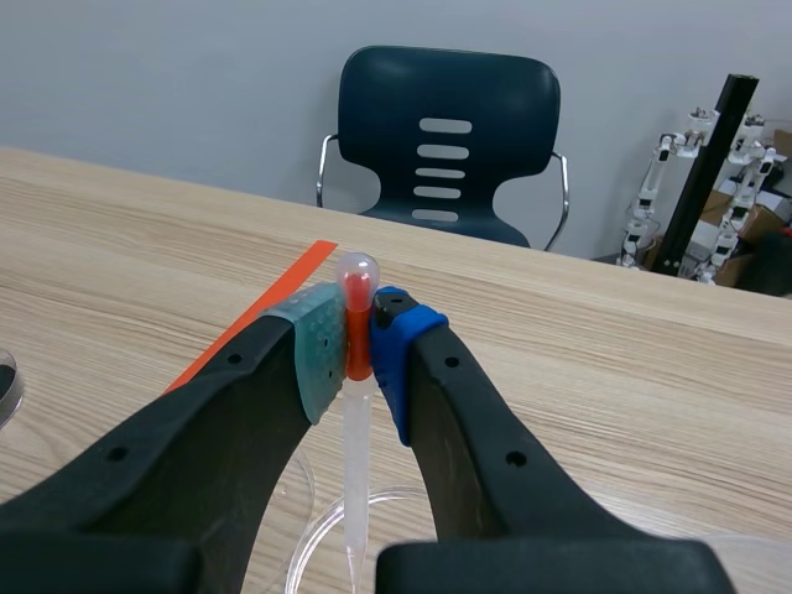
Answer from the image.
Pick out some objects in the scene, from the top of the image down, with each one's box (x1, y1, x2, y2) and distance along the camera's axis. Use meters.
dark blue chair: [317, 46, 569, 250]; 1.026 m
orange tape strip: [163, 240, 337, 394]; 0.383 m
clear petri dish: [0, 349, 24, 428]; 0.267 m
clear petri dish: [241, 449, 314, 594]; 0.222 m
clear petri dish: [280, 486, 436, 594]; 0.227 m

